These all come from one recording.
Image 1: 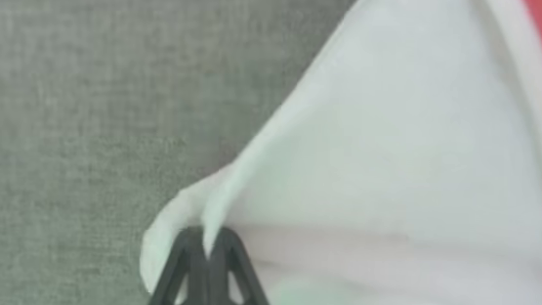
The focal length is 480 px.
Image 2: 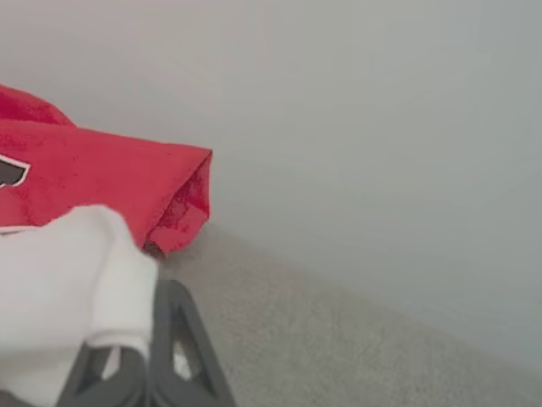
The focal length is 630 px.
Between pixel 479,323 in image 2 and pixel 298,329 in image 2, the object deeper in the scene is pixel 479,323 in image 2.
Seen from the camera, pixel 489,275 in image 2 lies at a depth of 510 millimeters.
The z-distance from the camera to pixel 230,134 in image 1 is 124 millimeters.
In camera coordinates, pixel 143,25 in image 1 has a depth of 125 millimeters.
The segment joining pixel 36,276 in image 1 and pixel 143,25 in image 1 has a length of 76 millimeters.
